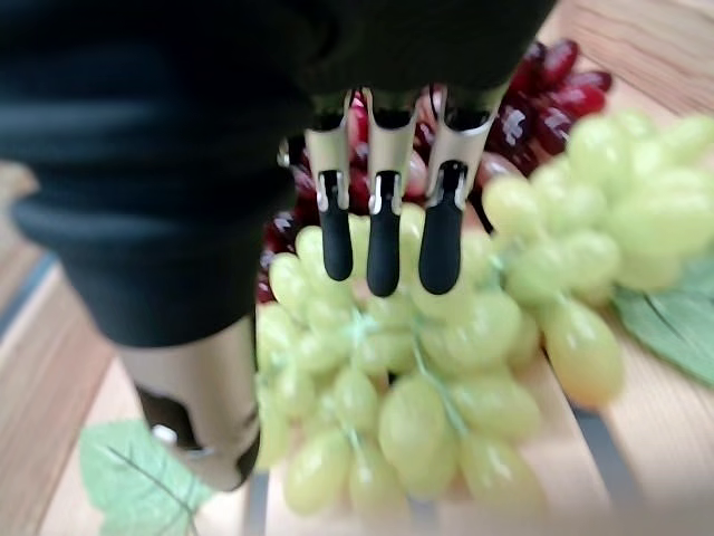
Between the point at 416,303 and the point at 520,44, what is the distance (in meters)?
0.105

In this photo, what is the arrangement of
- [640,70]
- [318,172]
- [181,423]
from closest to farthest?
[181,423]
[318,172]
[640,70]

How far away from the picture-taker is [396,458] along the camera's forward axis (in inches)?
5.42

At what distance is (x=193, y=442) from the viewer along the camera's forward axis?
74 mm

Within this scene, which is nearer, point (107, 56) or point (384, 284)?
point (107, 56)

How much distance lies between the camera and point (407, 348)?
160 mm

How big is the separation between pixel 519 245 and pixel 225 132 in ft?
0.509

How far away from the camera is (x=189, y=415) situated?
70 millimetres

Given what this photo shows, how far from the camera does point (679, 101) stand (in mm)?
233

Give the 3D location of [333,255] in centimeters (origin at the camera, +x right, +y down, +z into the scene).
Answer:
(-0.3, -1.2, 14.6)

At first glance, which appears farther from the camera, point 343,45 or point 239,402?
point 239,402

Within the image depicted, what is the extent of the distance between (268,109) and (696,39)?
31.5cm

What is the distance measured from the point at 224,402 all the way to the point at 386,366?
0.102m

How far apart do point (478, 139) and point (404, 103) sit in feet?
0.089

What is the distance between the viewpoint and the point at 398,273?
14.2cm

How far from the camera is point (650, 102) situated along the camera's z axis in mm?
258

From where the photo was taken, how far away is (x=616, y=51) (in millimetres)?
282

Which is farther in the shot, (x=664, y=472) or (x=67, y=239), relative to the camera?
(x=664, y=472)

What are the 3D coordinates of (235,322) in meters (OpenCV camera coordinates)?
(-0.019, 0.007, 0.064)

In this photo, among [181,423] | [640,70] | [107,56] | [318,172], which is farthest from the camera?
[640,70]

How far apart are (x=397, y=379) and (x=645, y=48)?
1.000 ft

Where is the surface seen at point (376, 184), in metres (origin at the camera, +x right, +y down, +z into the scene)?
(0.014, -0.038, 0.133)

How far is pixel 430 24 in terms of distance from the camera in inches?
2.09
